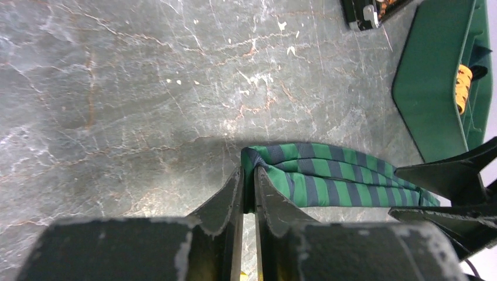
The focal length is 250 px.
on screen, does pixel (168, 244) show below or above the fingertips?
Below.

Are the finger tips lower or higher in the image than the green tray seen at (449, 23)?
Lower.

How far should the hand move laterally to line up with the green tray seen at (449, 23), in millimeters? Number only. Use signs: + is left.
-301

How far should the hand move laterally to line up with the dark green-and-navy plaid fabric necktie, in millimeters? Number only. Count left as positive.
-86

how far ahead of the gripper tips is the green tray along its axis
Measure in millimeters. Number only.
294

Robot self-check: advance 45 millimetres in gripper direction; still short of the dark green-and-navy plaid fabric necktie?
Yep.

